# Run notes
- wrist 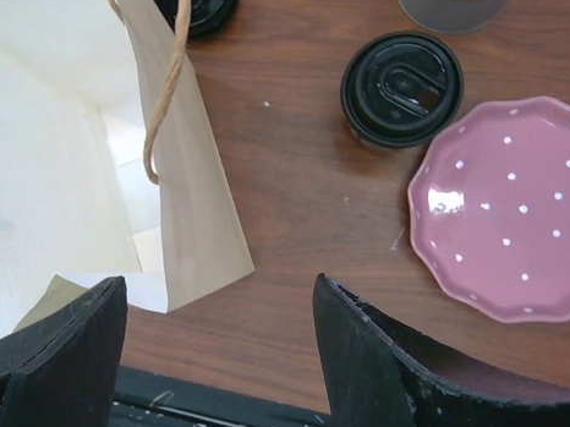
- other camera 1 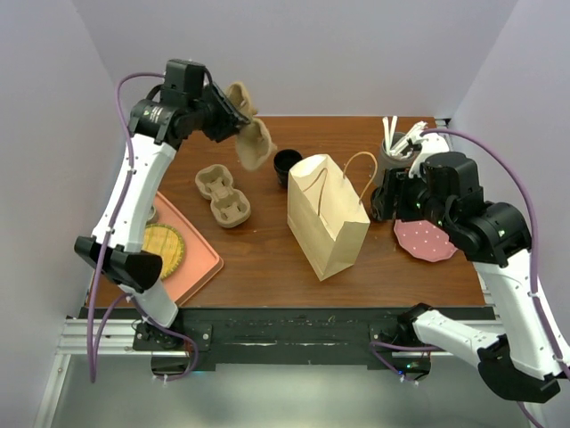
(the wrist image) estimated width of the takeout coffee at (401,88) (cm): 8.7
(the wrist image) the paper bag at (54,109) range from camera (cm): 38.8
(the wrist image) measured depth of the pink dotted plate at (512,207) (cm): 42.9
